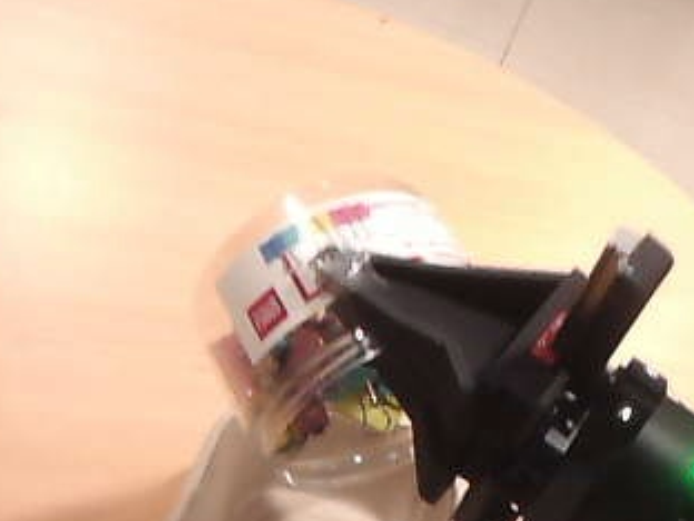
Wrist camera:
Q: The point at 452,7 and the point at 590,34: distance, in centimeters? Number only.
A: 37.5
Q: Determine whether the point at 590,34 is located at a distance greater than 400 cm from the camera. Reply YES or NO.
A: NO
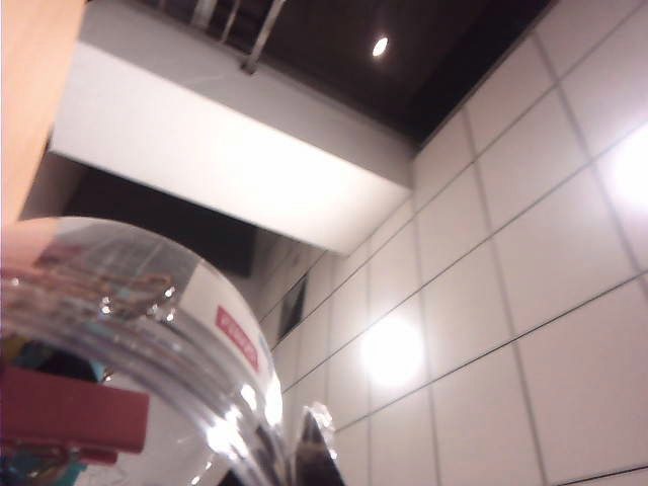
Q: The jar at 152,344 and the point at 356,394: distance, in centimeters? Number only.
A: 312.4
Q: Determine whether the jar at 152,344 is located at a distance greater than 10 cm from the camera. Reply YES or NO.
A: NO
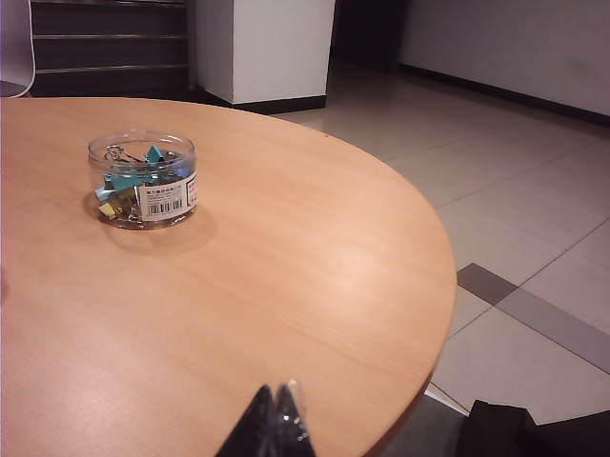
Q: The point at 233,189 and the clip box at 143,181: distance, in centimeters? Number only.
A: 12.4
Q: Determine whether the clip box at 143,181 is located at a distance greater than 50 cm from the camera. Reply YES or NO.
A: NO
